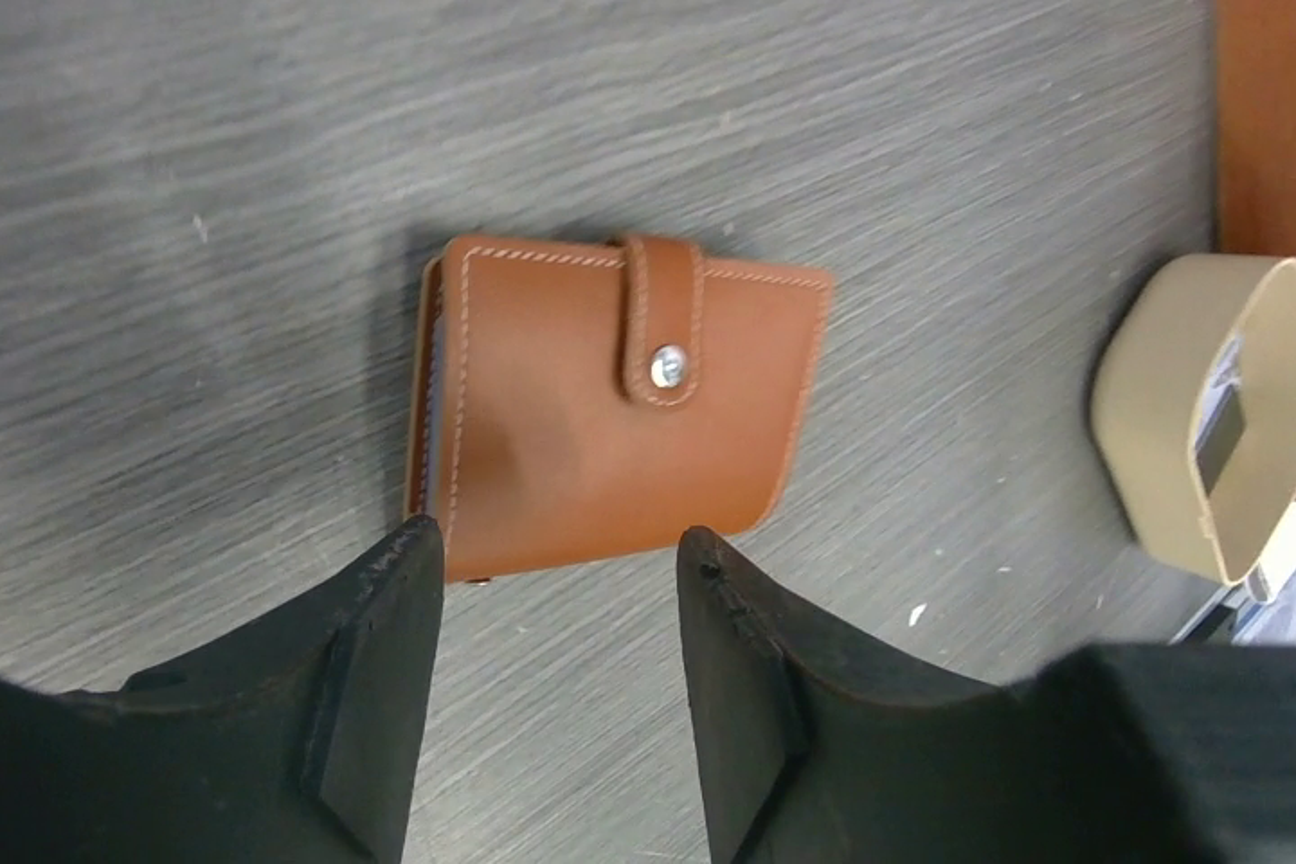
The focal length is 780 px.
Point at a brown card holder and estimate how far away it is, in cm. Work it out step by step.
Position in the image: (618, 359)
Endpoints: (605, 556), (630, 236)
Size in the image = √((630 − 605)² + (556 − 236)²) = 321 px
Actual size ≈ 7.6 cm
Distance from the camera = focal length × actual size ÷ size in the image = 780 × 7.6 ÷ 321 = 18.5 cm
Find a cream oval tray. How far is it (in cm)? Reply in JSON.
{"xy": [1206, 351], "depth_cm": 30.6}
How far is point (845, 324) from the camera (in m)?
0.243
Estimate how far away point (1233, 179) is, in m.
0.353
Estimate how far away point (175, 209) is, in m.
0.136
